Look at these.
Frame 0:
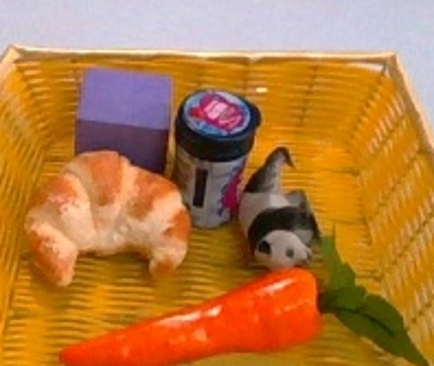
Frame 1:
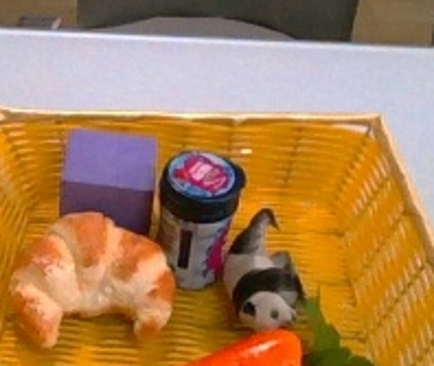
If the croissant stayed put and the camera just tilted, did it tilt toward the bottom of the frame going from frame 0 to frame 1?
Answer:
no
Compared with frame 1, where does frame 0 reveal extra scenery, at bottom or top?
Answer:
bottom
